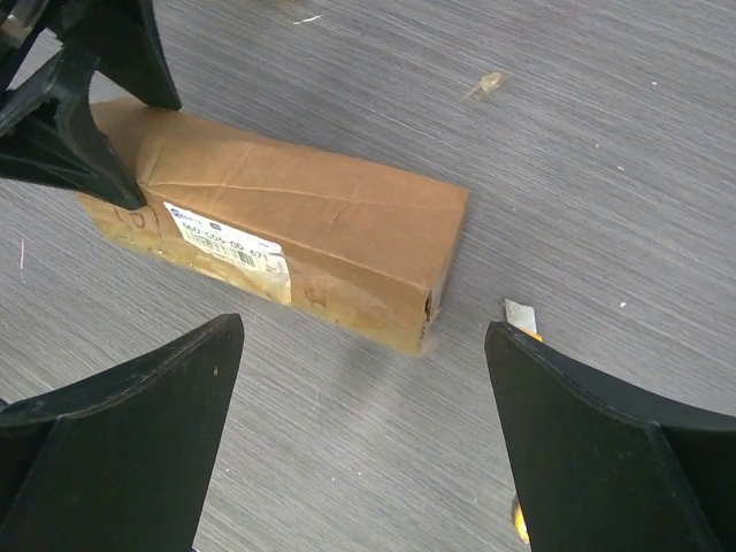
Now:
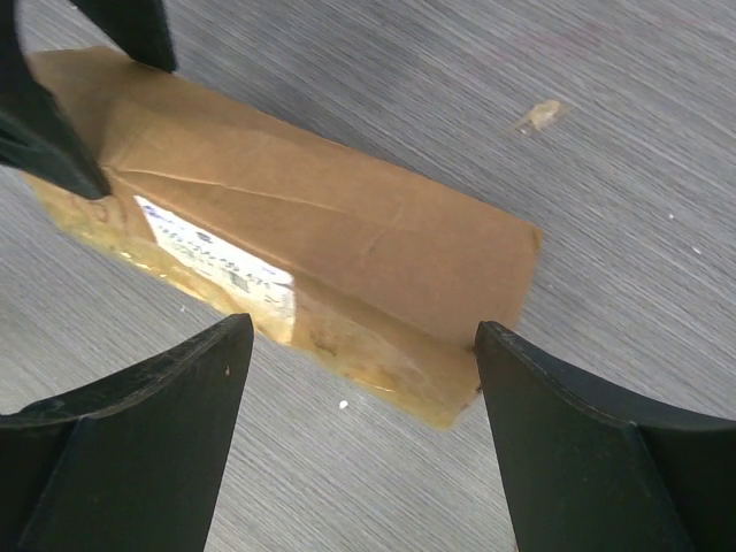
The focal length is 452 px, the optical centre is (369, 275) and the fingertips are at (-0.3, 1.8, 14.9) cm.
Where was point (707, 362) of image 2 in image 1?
[643, 252]
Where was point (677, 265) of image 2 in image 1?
[608, 180]
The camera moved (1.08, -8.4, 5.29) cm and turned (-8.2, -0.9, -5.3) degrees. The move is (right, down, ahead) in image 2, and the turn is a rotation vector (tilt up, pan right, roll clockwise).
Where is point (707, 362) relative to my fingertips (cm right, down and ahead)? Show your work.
Same point in image 1: (643, 252)
Lens distortion: small
Without the rotation = (643, 252) rotated by (8.2, 0.9, 5.3) degrees = (661, 212)
Shift in y = 212 − 362 = -150 px
Pixels from centre = 212 − 275 = -63 px
Depth = (focal length × move down − pixels from centre × move ahead) ÷ shift = (452 × (-8.4) − (-63) × 5.29) ÷ (-150) = (-3796.8 − (-333.27)) ÷ (-150) = -3463.53 ÷ (-150) = 23.1 cm
Right of the camera ≈ 17.5 cm
Down from the camera ≈ 4.5 cm
Offset = (right, down, depth) − fingertips = (17.5, 4.5, 23.1) − (-0.3, 1.8, 14.9) = (17.8, 2.7, 8.2) cm
Between the fingers? no
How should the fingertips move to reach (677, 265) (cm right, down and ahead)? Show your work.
Same point in image 1: (608, 180)
Lens distortion: small
Without the rotation = (608, 180) rotated by (8.2, 0.9, 5.3) degrees = (638, 133)
Shift in y = 133 − 265 = -132 px
Pixels from centre = 133 − 275 = -142 px
Depth = (focal length × move down − pixels from centre × move ahead) ÷ shift = (452 × (-8.4) − (-142) × 5.29) ÷ (-132) = (-3796.8 − (-751.18)) ÷ (-132) = -3045.62 ÷ (-132) = 23.1 cm
Right of the camera ≈ 16.0 cm
Down from the camera ≈ -0.5 cm
Offset = (right, down, depth) − fingertips = (16.0, -0.5, 23.1) − (-0.3, 1.8, 14.9) = (16.3, -2.3, 8.2) cm
Between the fingers? no
